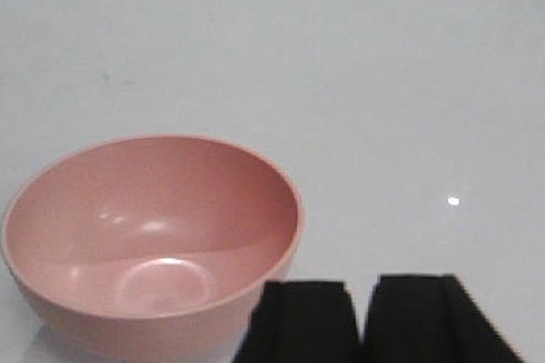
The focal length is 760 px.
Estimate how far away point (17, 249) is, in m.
0.34
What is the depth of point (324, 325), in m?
0.10
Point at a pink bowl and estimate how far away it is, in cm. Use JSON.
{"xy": [143, 242], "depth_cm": 40.1}
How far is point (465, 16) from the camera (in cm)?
73.9
